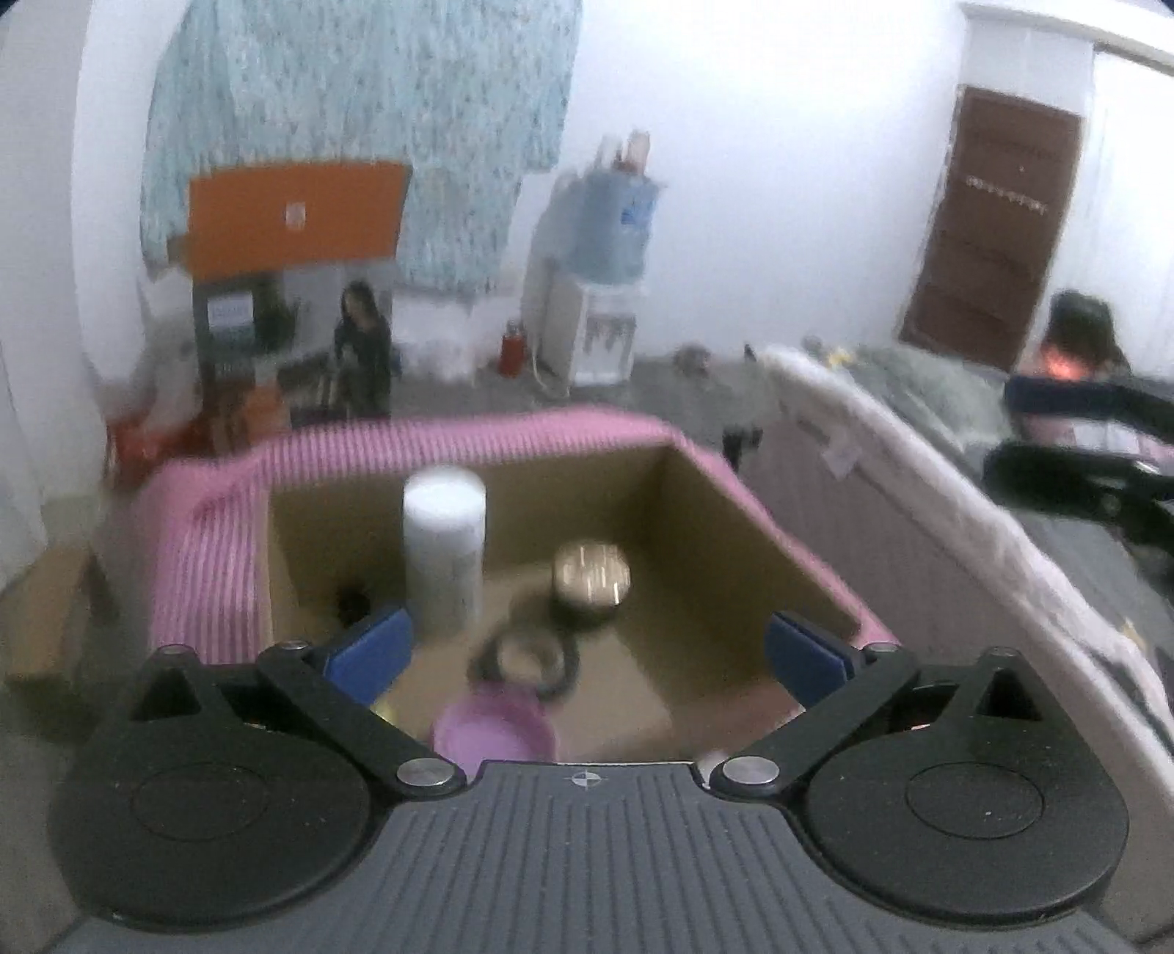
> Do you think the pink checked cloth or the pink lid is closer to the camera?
the pink lid
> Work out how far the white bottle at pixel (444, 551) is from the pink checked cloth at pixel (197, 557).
about 23.4 cm
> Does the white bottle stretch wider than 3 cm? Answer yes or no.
yes
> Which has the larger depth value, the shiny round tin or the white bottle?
the shiny round tin
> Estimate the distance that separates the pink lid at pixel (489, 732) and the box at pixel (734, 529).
about 21.1 cm
